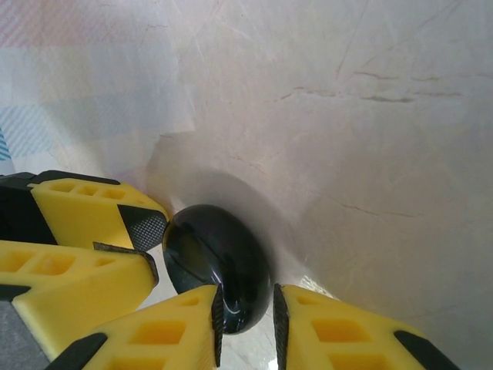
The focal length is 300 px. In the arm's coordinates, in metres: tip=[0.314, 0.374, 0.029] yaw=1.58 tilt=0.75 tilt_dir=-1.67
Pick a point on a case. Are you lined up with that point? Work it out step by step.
Case: at (219, 258)
Going straight down, the gripper lands at: (253, 295)
Offset right in the image ~ -0.011 m
Offset up in the image ~ 0.010 m
Image right, in the arm's axes = (cos(yaw), sin(yaw)) = (cos(1.58), sin(1.58)) = (-0.009, 1.000)
Image up, in the arm's axes = (-sin(yaw), cos(yaw)) = (-1.000, -0.009)
Move = offset right * image right + offset up * image up = -0.011 * (-0.009, 1.000) + 0.010 * (-1.000, -0.009) = (-0.010, -0.011) m
Target = tip + move = (0.314, 0.374) + (-0.010, -0.011) = (0.304, 0.363) m
Distance to move = sqrt((-0.010)**2 + (-0.011)**2) = 0.015 m
Lined up (within 0.02 m)? 0.015 < 0.02, so yes
